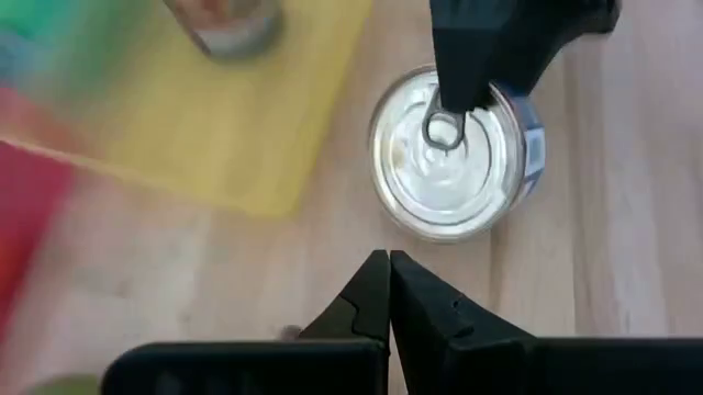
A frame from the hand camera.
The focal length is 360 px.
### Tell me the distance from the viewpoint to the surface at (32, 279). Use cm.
24.4 centimetres

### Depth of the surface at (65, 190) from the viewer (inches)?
10.4 inches

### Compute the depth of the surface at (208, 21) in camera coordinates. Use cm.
24.4 centimetres

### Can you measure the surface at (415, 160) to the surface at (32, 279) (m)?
0.274 metres

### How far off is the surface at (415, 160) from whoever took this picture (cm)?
15.4 centimetres

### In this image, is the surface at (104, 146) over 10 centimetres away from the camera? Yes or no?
yes

